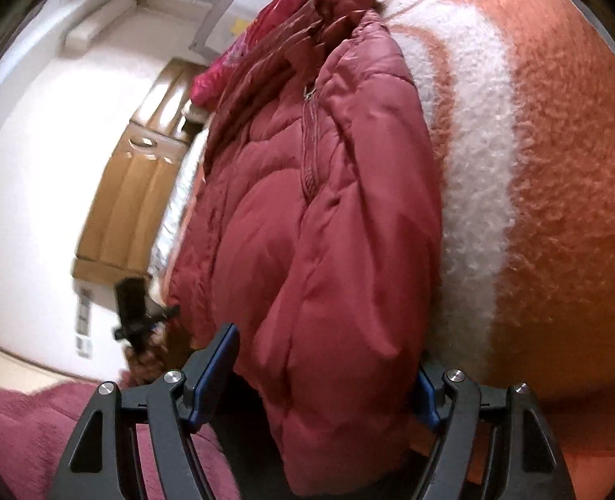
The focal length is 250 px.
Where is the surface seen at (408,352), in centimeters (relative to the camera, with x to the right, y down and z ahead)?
(3.2, 3.2, 6.9)

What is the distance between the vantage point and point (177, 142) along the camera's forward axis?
52.76 inches

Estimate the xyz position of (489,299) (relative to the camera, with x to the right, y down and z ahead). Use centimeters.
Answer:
(6.7, 1.8, 7.3)

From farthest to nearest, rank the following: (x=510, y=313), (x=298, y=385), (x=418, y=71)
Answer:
(x=418, y=71)
(x=298, y=385)
(x=510, y=313)

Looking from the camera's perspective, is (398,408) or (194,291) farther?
(194,291)

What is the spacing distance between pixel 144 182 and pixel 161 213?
9.19 inches

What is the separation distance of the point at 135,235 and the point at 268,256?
1376mm

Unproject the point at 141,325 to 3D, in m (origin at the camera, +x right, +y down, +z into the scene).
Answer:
(-0.281, 0.124, 0.343)

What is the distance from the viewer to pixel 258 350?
0.357 feet

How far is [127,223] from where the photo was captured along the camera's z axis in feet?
3.69

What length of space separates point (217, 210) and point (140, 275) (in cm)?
116.0

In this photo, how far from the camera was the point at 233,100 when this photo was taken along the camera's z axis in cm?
33.0

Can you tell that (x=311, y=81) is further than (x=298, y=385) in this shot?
Yes

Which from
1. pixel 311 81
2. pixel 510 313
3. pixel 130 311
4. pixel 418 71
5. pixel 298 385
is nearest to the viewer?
pixel 510 313

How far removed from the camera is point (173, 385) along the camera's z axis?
0.213 feet

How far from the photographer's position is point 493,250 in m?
0.07

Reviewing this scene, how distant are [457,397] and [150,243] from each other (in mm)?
1453

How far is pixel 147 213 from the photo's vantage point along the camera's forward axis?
119.6cm

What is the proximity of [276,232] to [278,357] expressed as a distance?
64 millimetres

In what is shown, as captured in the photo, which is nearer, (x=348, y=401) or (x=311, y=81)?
(x=348, y=401)

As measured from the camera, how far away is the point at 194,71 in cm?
147.1

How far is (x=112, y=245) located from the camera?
1064 mm

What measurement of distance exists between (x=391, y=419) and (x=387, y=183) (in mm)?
84
